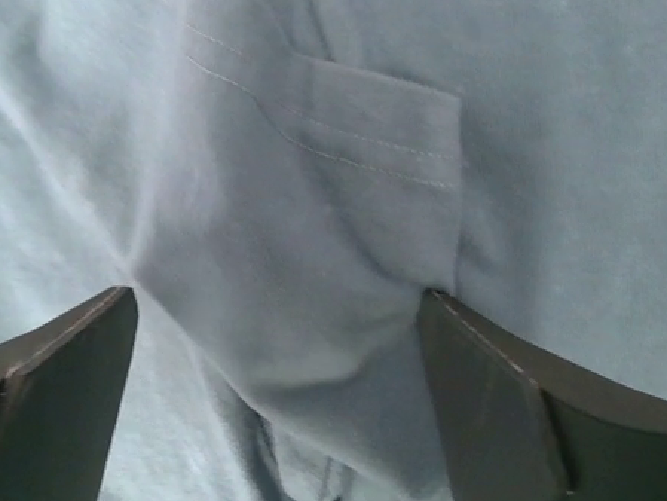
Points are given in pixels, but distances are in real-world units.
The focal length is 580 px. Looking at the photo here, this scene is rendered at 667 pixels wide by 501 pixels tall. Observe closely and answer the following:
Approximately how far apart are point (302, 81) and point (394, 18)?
0.087ft

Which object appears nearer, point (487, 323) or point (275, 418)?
point (487, 323)

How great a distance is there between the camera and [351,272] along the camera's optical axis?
0.145 metres

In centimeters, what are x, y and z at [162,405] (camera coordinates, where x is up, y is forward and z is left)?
(-4.7, 17.4, 5.2)

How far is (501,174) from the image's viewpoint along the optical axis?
13.8cm

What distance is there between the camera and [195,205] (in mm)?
148

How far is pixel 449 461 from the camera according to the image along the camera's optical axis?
0.418 feet

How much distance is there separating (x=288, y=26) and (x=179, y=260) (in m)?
0.067

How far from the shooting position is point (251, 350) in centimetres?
14.6

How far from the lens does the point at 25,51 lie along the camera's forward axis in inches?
6.54

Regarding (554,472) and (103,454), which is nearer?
(554,472)

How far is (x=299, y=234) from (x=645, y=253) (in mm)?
78

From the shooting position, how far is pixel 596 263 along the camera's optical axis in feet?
0.447

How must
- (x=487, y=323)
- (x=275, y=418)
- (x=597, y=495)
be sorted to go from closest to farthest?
(x=597, y=495)
(x=487, y=323)
(x=275, y=418)

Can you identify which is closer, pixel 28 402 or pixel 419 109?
pixel 28 402

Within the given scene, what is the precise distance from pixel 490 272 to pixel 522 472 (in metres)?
0.058

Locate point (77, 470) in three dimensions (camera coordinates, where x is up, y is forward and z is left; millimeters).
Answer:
(-42, 108, 49)

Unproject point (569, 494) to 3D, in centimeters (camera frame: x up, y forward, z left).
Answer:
(-3.0, 7.5, -2.9)

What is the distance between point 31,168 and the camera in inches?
6.96

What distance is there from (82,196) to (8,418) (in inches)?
3.85

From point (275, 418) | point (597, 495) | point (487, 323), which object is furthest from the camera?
point (275, 418)

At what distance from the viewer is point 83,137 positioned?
0.540 ft

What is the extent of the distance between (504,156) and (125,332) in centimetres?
9.9
